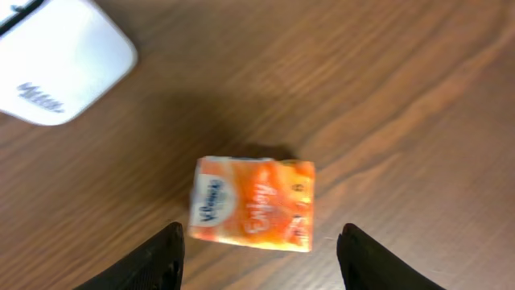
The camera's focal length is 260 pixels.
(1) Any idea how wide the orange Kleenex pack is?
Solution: Approx. 0.051 m
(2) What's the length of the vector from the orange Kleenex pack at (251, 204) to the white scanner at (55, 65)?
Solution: Approx. 0.143 m
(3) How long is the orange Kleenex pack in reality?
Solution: Approx. 0.073 m
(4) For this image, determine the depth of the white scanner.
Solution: Approx. 0.154 m
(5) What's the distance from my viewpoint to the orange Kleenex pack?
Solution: Approx. 0.152 m
